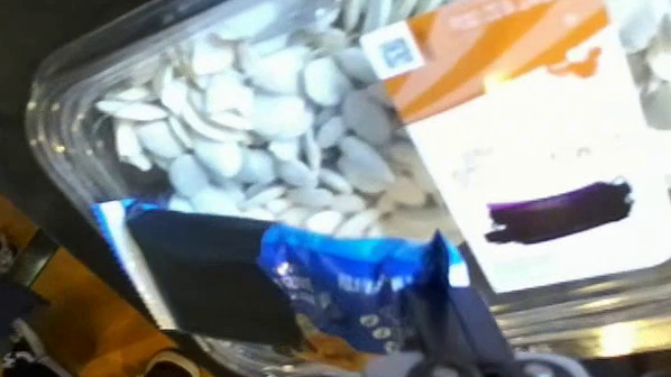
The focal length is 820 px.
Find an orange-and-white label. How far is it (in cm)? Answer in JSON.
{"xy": [513, 92], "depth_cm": 18.3}
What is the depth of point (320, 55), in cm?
20.0
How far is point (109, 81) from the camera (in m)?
0.22
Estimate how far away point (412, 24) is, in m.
0.18
